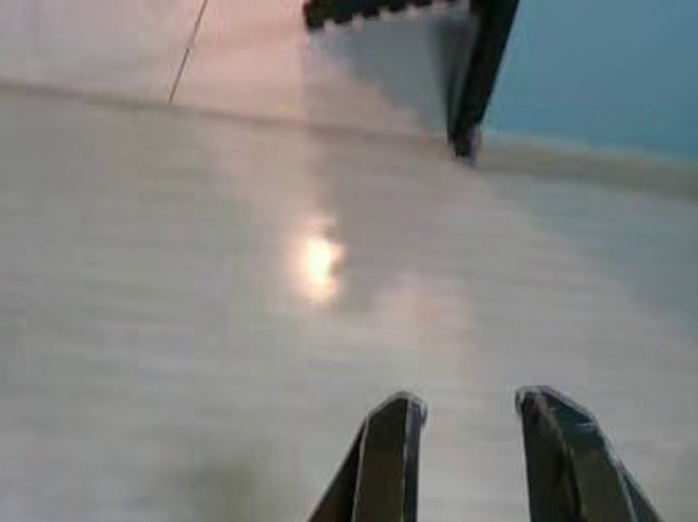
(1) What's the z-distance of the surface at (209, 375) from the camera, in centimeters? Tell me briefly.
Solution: The z-distance from the camera to the surface at (209, 375) is 87.1 cm.
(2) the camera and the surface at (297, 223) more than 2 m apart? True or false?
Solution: false
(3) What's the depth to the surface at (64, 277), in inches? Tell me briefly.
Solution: Seen from the camera, the surface at (64, 277) lies at a depth of 36.6 in.
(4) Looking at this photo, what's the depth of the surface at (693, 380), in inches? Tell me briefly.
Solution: Along the camera's viewing axis, the surface at (693, 380) is 35.3 in out.
